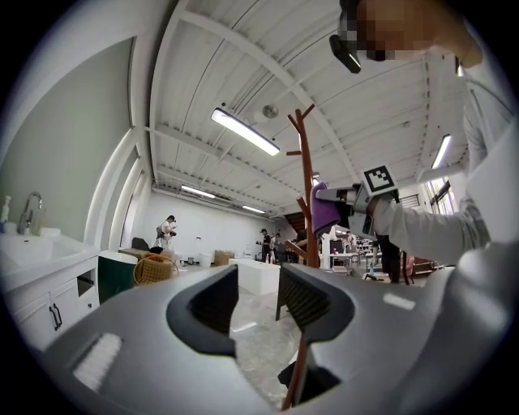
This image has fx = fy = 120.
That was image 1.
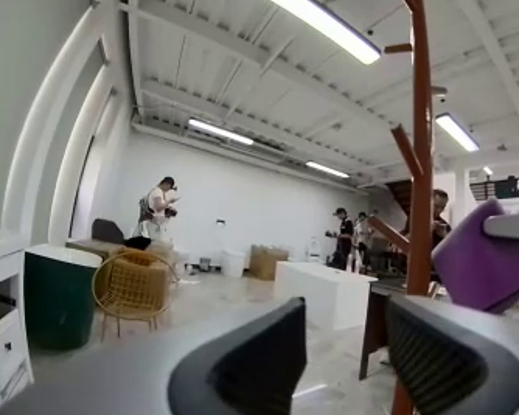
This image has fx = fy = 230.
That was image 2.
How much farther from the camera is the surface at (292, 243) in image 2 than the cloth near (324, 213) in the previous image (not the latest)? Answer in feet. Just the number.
16.6

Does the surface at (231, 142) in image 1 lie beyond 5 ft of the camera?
yes

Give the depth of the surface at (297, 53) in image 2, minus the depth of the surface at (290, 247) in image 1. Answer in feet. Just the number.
5.9

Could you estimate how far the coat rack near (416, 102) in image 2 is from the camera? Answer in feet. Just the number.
1.0

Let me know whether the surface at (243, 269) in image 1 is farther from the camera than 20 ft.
no

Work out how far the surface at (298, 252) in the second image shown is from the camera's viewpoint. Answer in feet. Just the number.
17.7

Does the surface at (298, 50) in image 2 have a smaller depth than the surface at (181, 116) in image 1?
no

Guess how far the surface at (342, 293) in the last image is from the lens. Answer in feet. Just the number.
7.6

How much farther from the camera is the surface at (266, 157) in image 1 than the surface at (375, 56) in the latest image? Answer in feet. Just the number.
3.4

